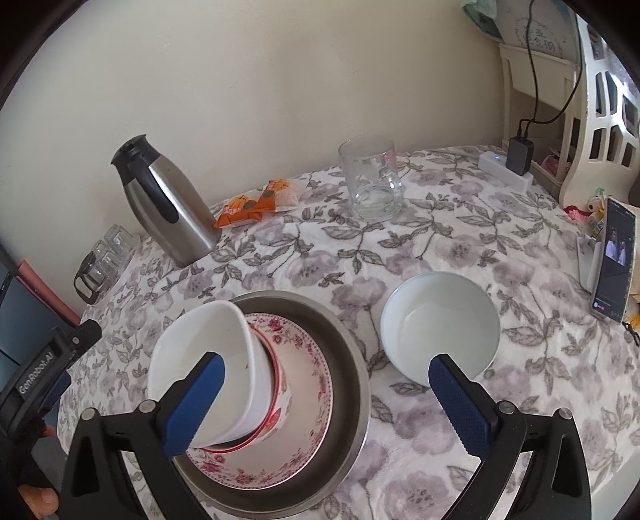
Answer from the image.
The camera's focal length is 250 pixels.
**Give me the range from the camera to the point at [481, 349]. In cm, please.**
18.4 cm

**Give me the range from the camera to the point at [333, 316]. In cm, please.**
22.4 cm

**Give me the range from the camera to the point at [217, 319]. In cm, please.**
18.6 cm

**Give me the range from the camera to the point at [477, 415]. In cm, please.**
6.1 cm

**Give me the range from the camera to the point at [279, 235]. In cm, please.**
39.5 cm

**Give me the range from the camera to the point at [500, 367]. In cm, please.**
19.7 cm

